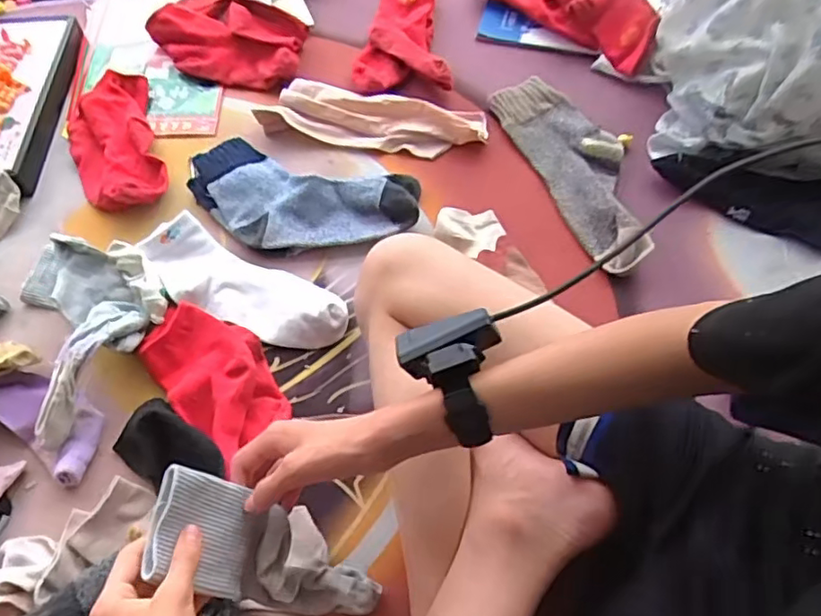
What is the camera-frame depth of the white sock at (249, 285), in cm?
63.6
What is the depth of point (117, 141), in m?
0.721
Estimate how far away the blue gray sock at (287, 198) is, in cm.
67.6
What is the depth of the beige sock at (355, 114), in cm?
73.0
